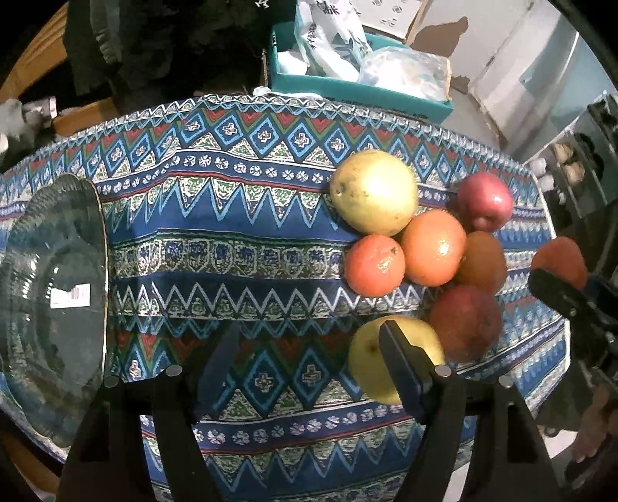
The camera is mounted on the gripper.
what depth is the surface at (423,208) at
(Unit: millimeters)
Approx. 232 mm.
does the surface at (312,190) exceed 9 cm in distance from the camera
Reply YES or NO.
YES.
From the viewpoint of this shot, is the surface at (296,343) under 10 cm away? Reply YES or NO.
NO.
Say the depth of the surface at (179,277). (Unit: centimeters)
Approx. 14.2 cm.
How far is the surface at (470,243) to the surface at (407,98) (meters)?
Approx. 0.294 m.
